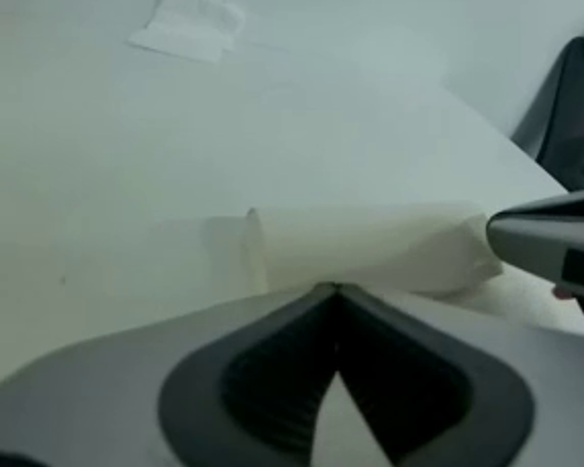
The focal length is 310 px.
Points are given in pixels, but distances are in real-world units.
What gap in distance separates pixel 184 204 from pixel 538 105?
96.0cm

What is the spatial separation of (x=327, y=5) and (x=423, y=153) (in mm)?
254

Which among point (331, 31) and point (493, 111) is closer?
point (331, 31)

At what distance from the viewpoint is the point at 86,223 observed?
158mm

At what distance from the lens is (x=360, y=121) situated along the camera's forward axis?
1.009 feet

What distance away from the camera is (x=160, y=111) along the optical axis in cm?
23.3

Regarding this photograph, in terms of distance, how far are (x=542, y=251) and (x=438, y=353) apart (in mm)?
116

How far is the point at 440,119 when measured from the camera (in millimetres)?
375

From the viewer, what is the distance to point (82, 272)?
0.14 m

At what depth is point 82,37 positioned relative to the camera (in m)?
0.27

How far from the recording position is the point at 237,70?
0.31 meters

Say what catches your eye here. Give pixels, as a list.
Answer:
- case (364,243)

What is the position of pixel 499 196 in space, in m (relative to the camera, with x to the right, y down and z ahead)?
(0.217, -0.028, 0.283)

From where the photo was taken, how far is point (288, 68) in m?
0.34

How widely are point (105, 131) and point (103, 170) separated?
0.04 meters

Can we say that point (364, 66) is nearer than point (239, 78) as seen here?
No

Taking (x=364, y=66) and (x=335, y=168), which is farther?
(x=364, y=66)

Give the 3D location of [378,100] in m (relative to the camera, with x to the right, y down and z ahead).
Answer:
(0.110, -0.167, 0.356)
